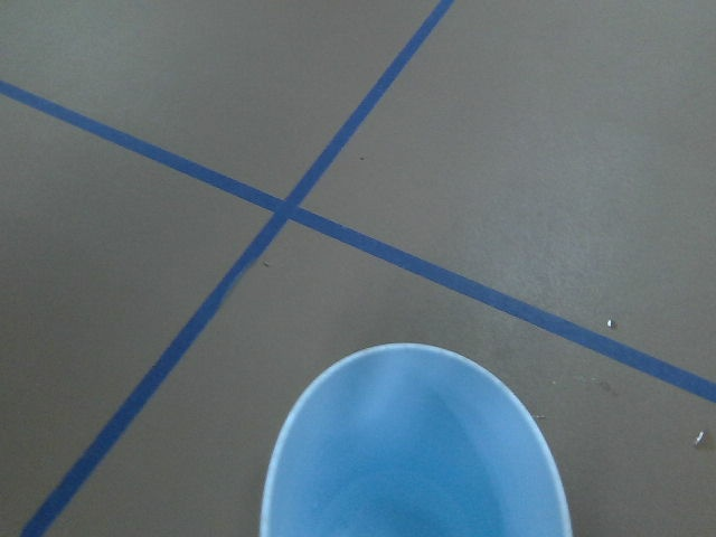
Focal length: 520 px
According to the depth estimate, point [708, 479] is 21.5 centimetres from the camera.
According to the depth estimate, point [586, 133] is 32.8 centimetres from the camera.
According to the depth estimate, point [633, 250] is 27.9 centimetres from the camera.
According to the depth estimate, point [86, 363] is 25.3 centimetres from the camera.
